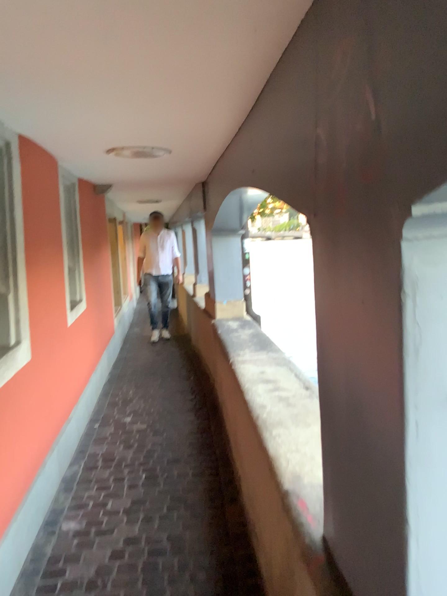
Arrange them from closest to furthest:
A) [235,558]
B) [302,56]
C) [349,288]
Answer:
[349,288] → [302,56] → [235,558]

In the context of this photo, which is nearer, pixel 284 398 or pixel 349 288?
pixel 349 288

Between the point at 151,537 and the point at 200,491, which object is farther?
the point at 200,491

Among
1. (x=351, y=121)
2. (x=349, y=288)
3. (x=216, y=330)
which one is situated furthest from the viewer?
(x=216, y=330)

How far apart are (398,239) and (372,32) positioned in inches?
13.7

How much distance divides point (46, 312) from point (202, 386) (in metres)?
2.16

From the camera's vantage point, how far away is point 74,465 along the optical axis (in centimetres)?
314

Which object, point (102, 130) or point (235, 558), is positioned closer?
point (235, 558)

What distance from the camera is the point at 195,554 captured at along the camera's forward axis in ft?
7.38

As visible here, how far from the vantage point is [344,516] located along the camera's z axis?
3.75 feet

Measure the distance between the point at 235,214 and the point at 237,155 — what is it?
140 cm

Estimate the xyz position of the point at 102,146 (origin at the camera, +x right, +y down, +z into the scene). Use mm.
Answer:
(-728, -877, 2992)

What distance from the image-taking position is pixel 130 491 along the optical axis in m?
2.81

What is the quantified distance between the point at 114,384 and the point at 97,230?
1478mm

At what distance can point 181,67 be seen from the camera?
1596 millimetres

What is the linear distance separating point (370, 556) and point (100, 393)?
3.79 meters

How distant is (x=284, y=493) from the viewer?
1606 millimetres

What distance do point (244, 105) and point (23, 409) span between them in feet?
5.59

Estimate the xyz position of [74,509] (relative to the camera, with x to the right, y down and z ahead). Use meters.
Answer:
(-0.79, 1.17, 2.63)

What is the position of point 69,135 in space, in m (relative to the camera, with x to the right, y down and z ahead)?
(-0.82, -0.84, 2.65)

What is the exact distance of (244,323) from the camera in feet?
13.7

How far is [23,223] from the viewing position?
2467 millimetres

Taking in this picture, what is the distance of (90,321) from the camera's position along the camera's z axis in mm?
4273
